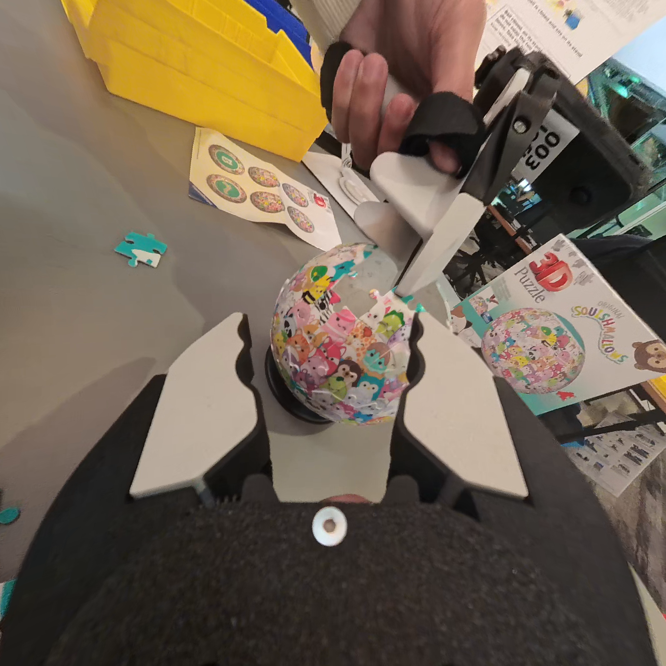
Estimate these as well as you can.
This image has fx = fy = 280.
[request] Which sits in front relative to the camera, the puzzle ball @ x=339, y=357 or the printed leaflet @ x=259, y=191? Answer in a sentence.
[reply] The puzzle ball sits closer.
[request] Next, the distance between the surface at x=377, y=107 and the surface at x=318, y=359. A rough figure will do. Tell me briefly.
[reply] Looks like 6 inches.
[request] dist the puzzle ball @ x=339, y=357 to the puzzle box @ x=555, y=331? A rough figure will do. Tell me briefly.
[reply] Estimated: 14 inches.
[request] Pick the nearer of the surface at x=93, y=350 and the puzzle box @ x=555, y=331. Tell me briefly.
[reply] The surface at x=93, y=350, it seems.
